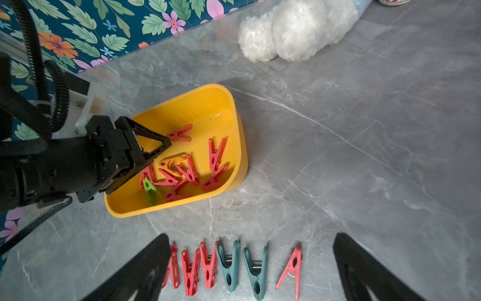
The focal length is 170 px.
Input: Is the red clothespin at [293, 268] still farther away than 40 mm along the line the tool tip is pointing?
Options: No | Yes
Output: Yes
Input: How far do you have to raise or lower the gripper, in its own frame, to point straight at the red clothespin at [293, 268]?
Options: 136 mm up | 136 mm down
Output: 136 mm down
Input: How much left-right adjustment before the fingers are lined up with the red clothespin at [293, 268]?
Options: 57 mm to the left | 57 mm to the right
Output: 57 mm to the right
